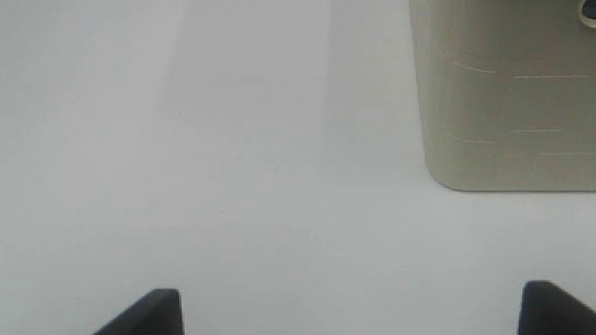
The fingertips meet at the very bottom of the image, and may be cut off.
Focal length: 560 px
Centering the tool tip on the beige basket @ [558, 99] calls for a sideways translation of 0.141 meters right.
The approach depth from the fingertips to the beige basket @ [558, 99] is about 0.252 meters.
